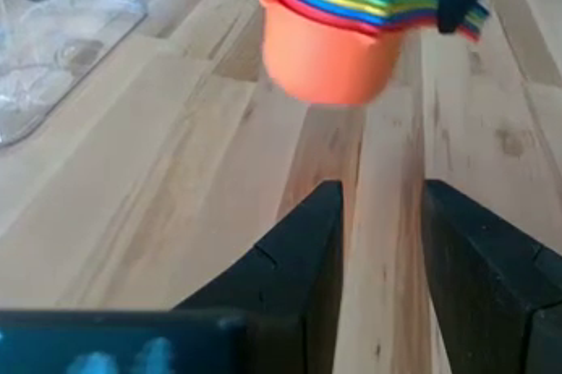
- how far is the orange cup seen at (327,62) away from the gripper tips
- The orange cup seen at (327,62) is 18.5cm away.
